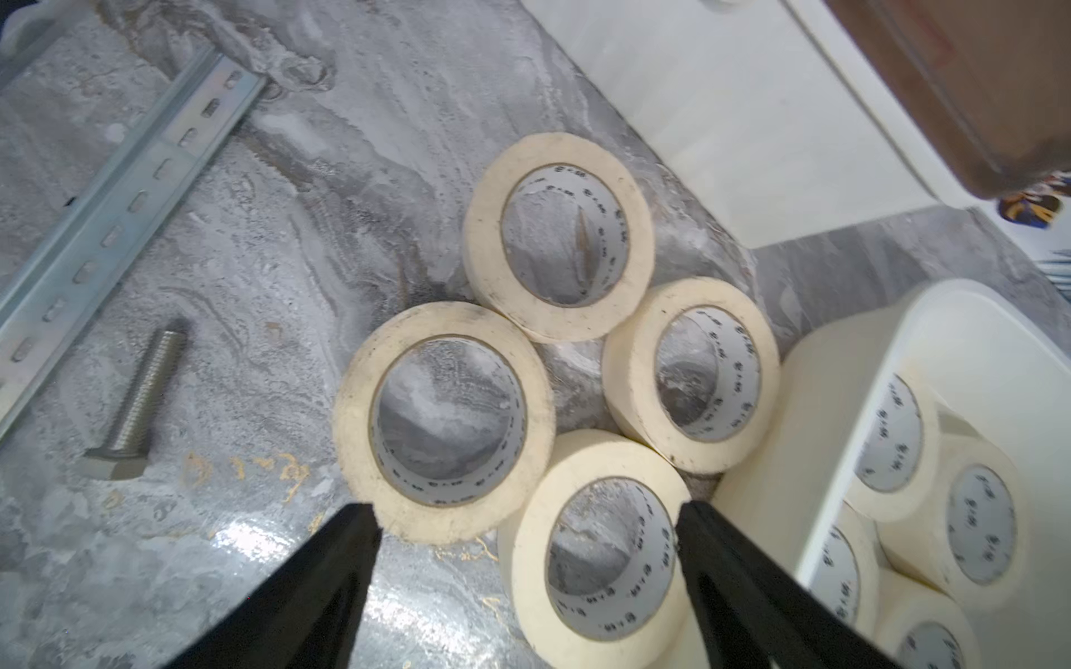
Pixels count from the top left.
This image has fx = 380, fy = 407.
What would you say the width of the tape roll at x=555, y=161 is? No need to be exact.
113 mm
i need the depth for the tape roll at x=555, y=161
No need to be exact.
220 mm
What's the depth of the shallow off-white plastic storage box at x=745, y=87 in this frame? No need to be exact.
194 mm
